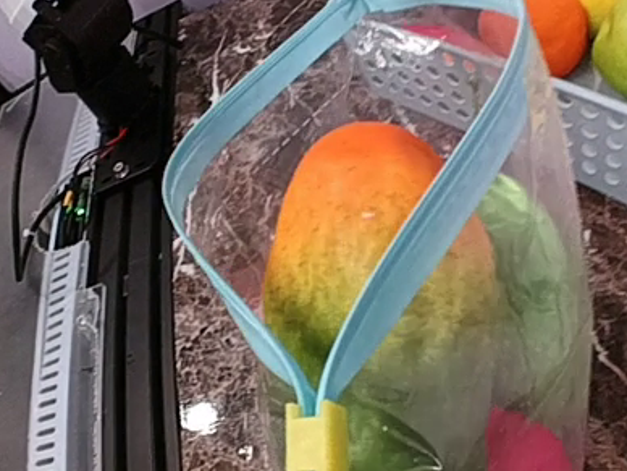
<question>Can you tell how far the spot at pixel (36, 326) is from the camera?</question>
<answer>398 mm</answer>
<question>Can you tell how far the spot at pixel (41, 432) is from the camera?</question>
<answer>337 mm</answer>
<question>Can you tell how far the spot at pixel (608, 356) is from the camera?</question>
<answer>244 mm</answer>
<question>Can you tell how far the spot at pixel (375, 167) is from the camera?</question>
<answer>132 mm</answer>
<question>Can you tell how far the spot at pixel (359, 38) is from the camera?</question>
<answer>190 mm</answer>
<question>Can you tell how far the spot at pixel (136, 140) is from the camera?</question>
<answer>473 mm</answer>
